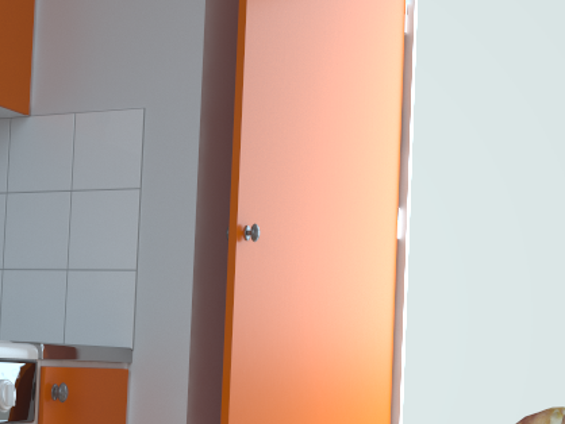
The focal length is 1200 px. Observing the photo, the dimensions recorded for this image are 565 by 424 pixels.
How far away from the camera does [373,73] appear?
3.26m

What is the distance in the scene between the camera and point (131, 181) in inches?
107

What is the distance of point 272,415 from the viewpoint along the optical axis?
2.72m

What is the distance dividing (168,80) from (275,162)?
0.31m

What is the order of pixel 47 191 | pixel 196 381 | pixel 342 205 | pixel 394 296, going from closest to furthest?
pixel 196 381 → pixel 47 191 → pixel 342 205 → pixel 394 296

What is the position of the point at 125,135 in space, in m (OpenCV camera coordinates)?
(-0.36, -0.18, 2.75)

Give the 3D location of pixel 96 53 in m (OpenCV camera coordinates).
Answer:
(-0.44, -0.37, 2.82)

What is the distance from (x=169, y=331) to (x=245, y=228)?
0.28 meters

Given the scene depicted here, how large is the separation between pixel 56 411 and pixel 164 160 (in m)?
0.64

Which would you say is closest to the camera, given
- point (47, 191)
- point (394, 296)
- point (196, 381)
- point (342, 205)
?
point (196, 381)

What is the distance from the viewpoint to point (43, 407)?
234cm

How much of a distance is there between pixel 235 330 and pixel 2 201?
0.70m

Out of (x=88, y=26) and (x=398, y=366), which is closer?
(x=88, y=26)

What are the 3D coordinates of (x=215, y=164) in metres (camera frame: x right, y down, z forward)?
(-0.15, -0.11, 2.76)

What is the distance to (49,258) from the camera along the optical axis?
2.79 m

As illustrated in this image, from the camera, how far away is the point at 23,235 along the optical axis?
283cm

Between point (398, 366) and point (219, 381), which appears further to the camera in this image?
point (398, 366)

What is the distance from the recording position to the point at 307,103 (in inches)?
115

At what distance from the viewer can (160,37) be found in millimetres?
2754

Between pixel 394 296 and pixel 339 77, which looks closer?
pixel 339 77

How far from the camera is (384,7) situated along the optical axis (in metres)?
3.33

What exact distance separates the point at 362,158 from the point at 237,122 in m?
0.63

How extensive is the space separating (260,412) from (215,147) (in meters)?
0.61
